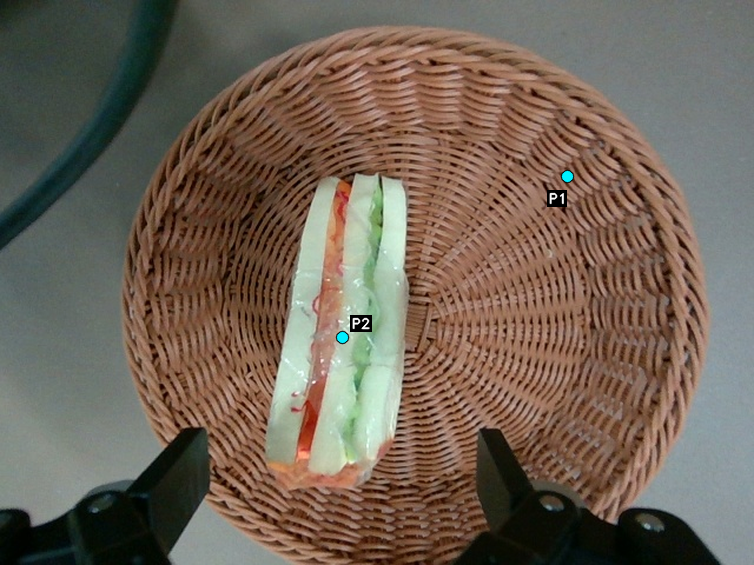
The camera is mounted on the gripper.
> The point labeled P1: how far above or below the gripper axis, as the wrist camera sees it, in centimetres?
up: 9.6
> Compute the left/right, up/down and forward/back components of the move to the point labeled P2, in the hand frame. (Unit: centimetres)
left: 0.3, up: 2.8, forward: 3.0
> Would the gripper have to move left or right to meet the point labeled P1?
right
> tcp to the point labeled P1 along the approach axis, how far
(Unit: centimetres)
8.6
